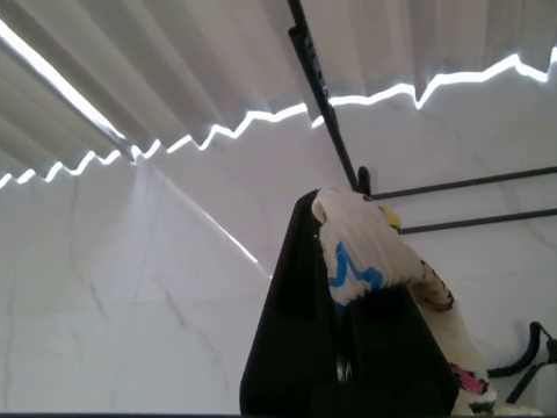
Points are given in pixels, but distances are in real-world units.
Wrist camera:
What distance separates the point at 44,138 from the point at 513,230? 6.4 feet.
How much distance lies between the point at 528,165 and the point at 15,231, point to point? 7.2 feet.
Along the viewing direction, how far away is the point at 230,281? 4.4 feet.
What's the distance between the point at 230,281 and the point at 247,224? 0.7 feet.
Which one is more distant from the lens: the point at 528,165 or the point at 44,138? The point at 44,138.
